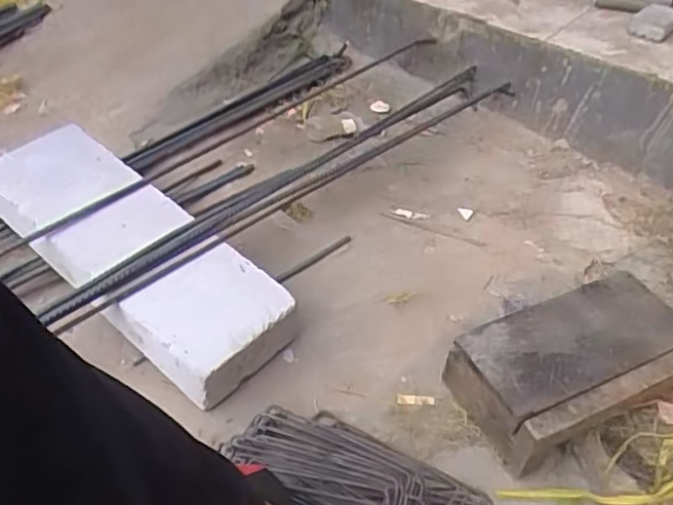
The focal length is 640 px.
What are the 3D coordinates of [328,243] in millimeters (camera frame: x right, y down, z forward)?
(-15, -17, 1246)

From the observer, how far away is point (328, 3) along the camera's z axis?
2.168 metres

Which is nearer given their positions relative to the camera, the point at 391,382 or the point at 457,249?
the point at 391,382

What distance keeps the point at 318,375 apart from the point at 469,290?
0.330 meters

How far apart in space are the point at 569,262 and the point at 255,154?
77.1 centimetres

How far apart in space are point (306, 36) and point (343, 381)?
1.346m

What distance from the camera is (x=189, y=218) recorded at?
1.166 m

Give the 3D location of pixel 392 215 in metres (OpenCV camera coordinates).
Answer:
(0.118, -0.079, 1.346)

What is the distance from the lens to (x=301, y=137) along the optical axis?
1575 mm

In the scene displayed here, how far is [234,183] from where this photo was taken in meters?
1.441

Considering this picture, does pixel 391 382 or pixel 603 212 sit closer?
pixel 391 382

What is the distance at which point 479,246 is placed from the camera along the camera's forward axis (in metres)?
1.283

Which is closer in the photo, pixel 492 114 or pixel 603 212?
pixel 603 212

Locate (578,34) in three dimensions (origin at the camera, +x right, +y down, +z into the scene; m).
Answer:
(0.573, -0.518, 1.524)

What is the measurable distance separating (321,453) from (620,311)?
51.3 cm

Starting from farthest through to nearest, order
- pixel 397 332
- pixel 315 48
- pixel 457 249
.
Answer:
pixel 315 48, pixel 457 249, pixel 397 332

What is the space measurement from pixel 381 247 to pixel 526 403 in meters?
0.487

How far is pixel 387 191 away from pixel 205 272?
0.523 m

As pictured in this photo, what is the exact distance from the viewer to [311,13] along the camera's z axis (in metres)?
2.065

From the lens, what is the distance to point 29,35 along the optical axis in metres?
1.978

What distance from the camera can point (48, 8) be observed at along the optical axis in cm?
204.7

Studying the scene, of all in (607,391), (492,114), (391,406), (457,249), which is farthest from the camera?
(492,114)

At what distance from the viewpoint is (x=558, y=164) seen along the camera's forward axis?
1471 millimetres
